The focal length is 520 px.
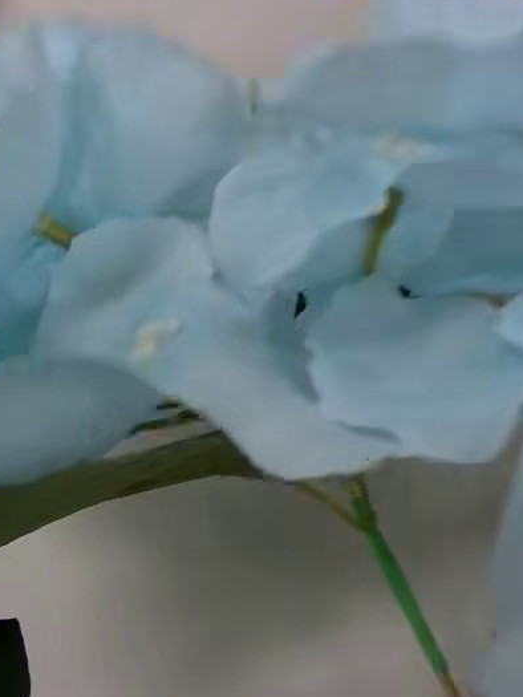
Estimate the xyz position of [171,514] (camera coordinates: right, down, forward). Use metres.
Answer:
(-0.027, 0.050, 0.154)

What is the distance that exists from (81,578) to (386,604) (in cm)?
9.0

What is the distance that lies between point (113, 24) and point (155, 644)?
21.1 centimetres

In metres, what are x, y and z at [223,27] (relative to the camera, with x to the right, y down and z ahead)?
(-0.014, -0.115, 0.191)

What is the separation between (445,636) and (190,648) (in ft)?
0.238

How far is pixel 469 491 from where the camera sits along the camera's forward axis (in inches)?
5.89

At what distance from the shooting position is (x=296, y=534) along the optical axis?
0.150m

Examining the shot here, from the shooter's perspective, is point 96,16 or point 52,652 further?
point 96,16

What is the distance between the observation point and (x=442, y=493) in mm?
150

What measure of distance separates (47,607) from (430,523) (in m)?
0.116

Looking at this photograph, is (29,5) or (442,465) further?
(29,5)

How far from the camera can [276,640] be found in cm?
14.4

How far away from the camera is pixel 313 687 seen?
14.0 centimetres

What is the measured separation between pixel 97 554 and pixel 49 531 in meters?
0.017

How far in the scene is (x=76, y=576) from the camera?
151mm

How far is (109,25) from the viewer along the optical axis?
0.194 m

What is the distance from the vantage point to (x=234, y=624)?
145 mm

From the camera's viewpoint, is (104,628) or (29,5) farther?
(29,5)

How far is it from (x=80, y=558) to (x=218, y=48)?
0.178 metres

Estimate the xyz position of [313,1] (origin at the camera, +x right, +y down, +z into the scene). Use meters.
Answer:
(0.019, -0.124, 0.191)

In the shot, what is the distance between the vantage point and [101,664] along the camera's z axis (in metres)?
0.145
